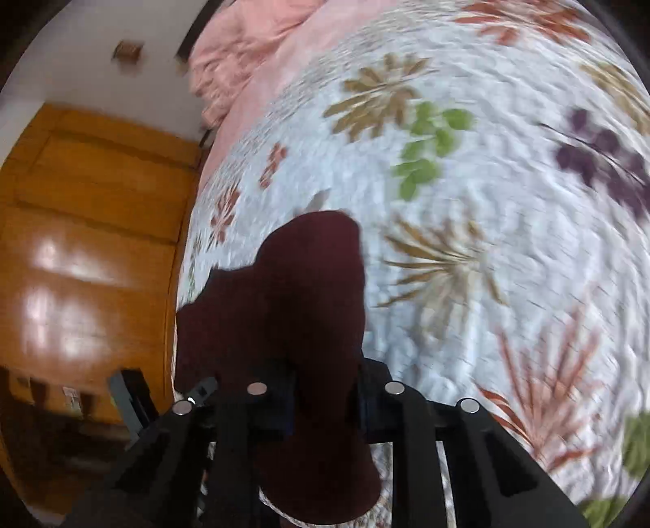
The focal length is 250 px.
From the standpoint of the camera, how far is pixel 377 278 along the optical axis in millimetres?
171

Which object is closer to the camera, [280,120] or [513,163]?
[513,163]

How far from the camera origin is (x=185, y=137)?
1883mm

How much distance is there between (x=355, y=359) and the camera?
0.094 meters

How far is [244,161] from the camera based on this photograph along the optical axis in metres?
0.461

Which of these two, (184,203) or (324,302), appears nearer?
(324,302)

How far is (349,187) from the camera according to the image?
0.209m

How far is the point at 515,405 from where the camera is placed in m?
0.085

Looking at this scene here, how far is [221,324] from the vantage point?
1.149 feet

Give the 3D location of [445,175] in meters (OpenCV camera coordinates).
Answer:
(0.080, -0.067, 0.142)

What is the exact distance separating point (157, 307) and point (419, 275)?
6.176 feet

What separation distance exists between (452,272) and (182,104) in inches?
95.38

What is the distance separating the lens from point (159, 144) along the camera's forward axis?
1.678 m

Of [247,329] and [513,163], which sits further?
[247,329]

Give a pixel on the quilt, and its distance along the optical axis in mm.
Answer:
(487, 202), 118 mm

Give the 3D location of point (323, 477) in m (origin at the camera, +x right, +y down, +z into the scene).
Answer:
(0.000, 0.091, 0.085)

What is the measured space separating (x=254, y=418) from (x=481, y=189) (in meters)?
0.162

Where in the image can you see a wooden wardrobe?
[89,227]

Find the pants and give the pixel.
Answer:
(300, 293)

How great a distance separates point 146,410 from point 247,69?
50.21 inches

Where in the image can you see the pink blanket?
(243, 44)
